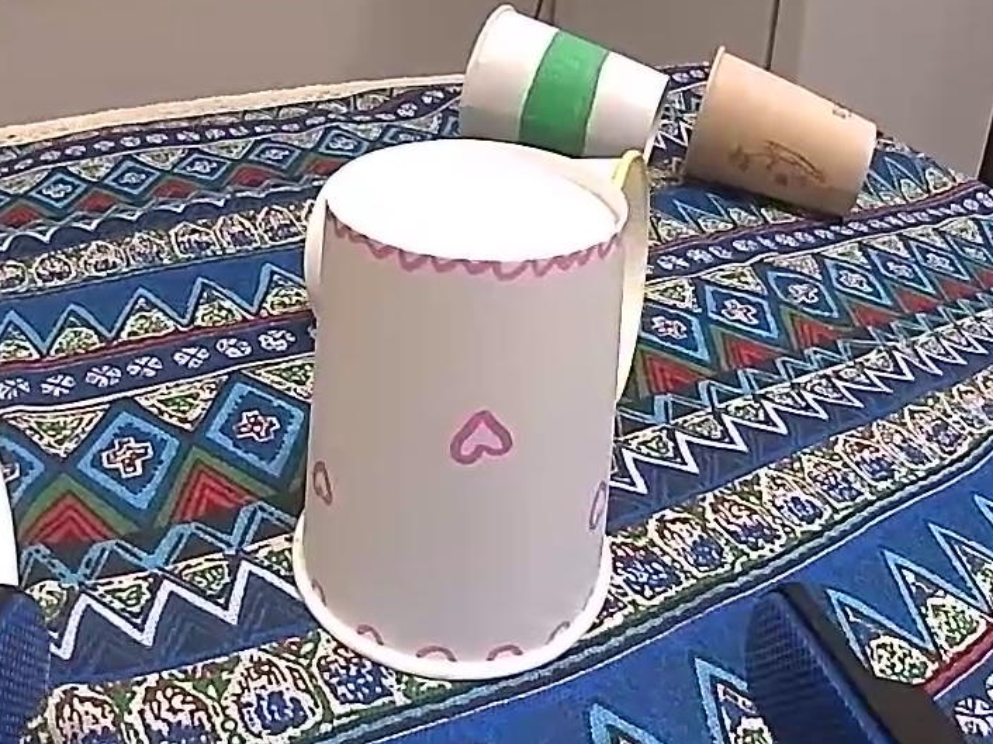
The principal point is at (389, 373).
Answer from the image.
Where would the large cup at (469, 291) be in the camera's coordinate system (x forward, y left, z up)? Give x, y, z in centimeters.

13.1, -1.2, 0.9

